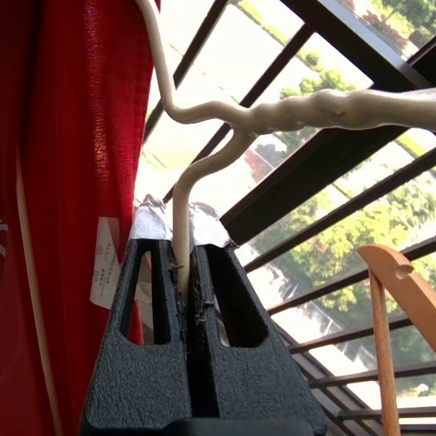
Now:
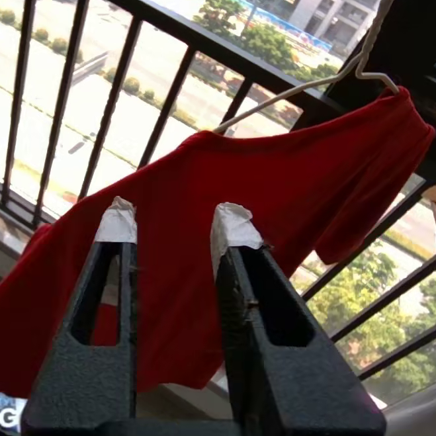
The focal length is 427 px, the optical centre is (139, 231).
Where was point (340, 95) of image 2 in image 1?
[430, 72]
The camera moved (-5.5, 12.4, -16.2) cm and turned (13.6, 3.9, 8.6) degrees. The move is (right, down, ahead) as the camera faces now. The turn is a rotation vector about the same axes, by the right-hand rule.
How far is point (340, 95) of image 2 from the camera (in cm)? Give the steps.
Same point in image 1: (430, 72)
Lens distortion: too large to triangulate
Estimated depth: about 74.8 cm
